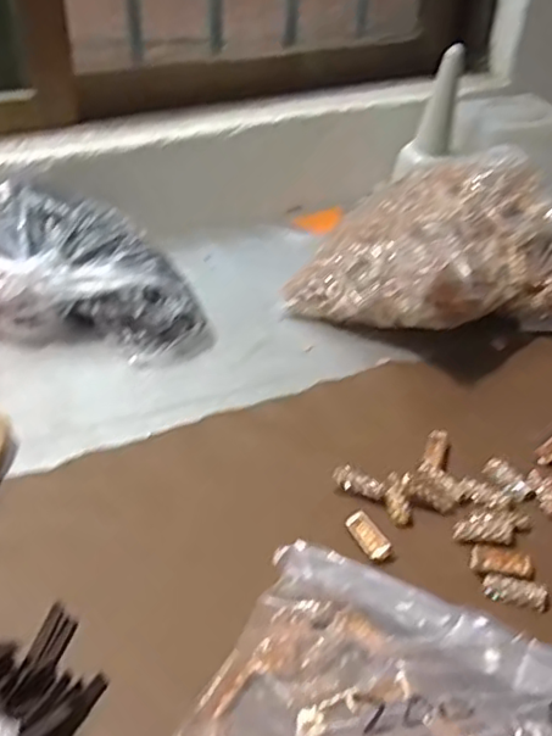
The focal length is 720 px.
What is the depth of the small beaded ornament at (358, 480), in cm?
52.3
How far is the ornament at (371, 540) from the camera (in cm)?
48.8
